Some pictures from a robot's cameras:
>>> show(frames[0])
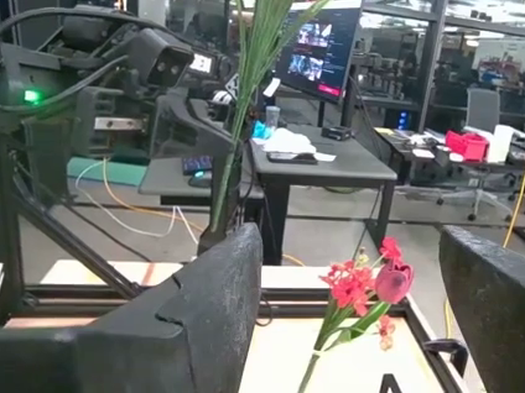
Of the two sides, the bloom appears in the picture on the right.
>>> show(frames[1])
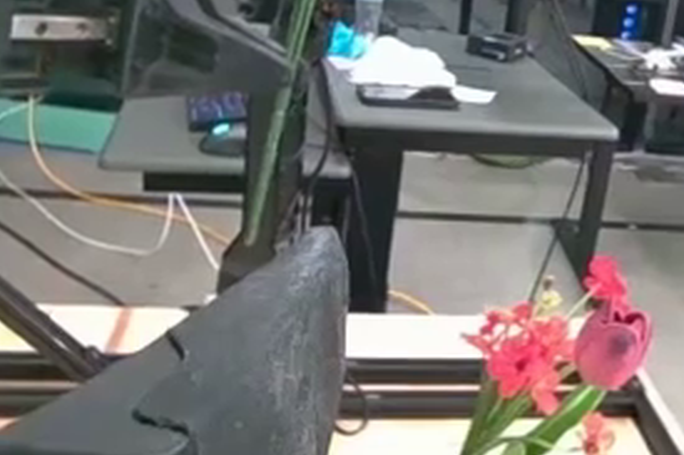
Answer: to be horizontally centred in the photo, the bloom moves left.
